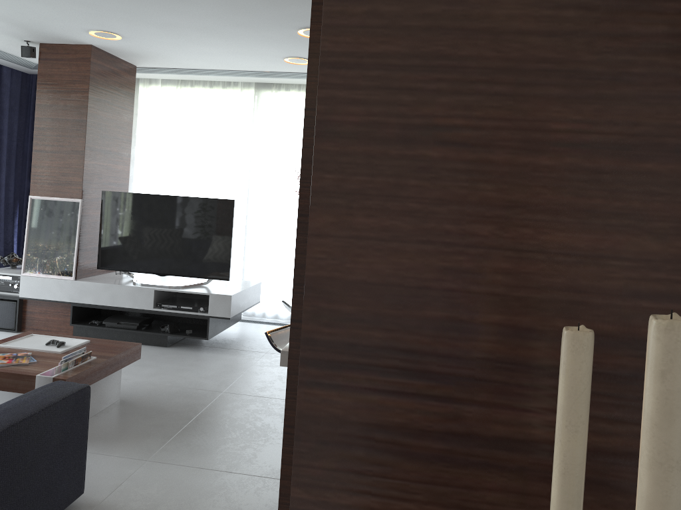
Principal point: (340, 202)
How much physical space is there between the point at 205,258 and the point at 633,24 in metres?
4.87

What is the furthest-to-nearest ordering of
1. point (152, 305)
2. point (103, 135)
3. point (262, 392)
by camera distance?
point (103, 135) > point (152, 305) > point (262, 392)

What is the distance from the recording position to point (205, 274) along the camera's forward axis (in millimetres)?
5085

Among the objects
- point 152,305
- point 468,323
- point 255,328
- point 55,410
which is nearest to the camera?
point 468,323

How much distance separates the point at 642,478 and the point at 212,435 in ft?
11.0

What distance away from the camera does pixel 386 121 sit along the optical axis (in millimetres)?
488

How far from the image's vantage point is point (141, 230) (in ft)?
17.0

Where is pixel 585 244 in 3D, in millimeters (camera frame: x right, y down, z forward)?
(193, 33, 463)

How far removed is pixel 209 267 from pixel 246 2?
2357 millimetres

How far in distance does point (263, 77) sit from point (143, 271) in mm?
2265

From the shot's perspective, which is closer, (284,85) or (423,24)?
(423,24)

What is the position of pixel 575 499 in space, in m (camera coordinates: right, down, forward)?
(0.11, 0.13, 0.26)

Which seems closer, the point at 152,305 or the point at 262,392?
the point at 262,392

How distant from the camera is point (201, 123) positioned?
6.55 m

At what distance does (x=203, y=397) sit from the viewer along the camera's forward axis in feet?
12.6

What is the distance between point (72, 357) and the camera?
321 centimetres

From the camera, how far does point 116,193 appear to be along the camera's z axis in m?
5.21

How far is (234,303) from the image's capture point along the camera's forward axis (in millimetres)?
4919

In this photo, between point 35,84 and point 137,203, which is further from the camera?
point 35,84

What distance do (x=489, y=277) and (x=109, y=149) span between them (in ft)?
18.1

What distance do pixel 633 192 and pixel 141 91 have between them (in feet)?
22.0

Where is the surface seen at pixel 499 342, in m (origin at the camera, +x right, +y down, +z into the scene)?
(0.13, 0.11, 0.47)

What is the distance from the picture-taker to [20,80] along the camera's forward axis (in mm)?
6611
